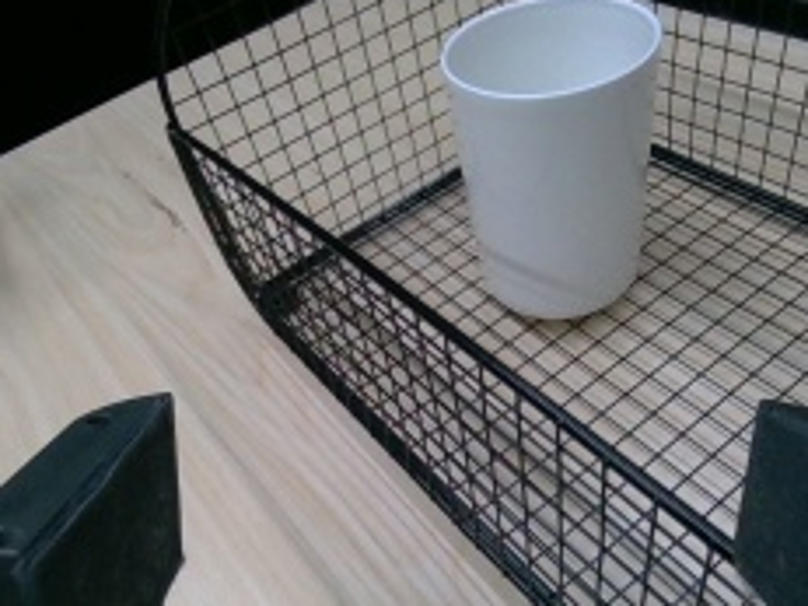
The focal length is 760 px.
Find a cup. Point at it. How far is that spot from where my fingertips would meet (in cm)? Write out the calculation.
Where the fingertips would meet: pixel (443, 425), depth ≈ 11.2 cm
Cup: pixel (554, 155), depth ≈ 24.7 cm
Ahead = object depth − fingertip depth = 24.7 − 11.2 = 13.5 cm
Right of the fingertips ≈ 4.7 cm
Down from the fingertips ≈ -8.0 cm
Total distance = √(ahead² + right² + down²) = √(13.5² + 4.7² + (-8.0)²) = 16.4 cm
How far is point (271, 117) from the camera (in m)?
0.50
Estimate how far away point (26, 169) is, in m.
0.52
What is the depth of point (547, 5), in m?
0.28
